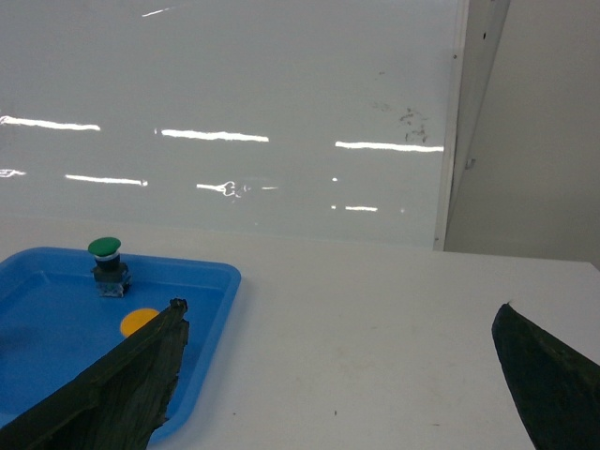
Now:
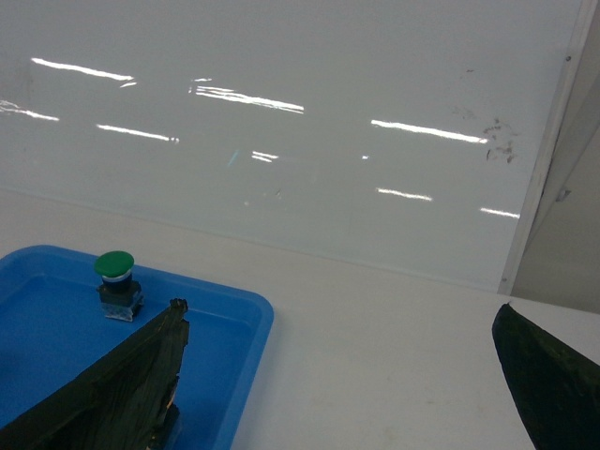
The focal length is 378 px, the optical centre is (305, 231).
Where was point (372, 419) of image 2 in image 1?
[327, 343]
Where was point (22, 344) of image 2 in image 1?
[32, 322]
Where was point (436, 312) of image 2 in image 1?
[379, 267]
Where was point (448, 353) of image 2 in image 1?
[388, 294]
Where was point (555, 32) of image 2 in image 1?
[440, 37]
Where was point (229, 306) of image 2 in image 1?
[203, 276]
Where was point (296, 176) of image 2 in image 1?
[251, 173]
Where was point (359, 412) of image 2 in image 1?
[316, 339]
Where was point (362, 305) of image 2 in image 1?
[316, 268]
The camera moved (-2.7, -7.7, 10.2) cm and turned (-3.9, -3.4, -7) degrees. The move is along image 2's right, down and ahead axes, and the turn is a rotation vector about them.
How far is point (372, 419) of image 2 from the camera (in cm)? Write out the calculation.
Match in image 1: (327, 343)
Lens distortion: small
Without the rotation = (327, 343) rotated by (3.9, 3.4, 7) degrees = (337, 319)
Shift in y = 319 − 419 = -100 px
Pixels from centre = 319 − 231 = 88 px
Depth = (focal length × move down − pixels from centre × move ahead) / shift = (378 × (-7.7) − 88 × 10.2) / (-100) = (-2910.6 − 897.6) / (-100) = -3808.2 / (-100) = 38.1 cm
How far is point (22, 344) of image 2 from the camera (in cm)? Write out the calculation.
Match in image 1: (32, 322)
Lens distortion: small
Without the rotation = (32, 322) rotated by (3.9, 3.4, 7) degrees = (60, 261)
Shift in y = 261 − 344 = -83 px
Pixels from centre = 261 − 231 = 30 px
Depth = (focal length × move down − pixels from centre × move ahead) / shift = (378 × (-7.7) − 30 × 10.2) / (-83) = (-2910.6 − 306) / (-83) = -3216.6 / (-83) = 38.8 cm
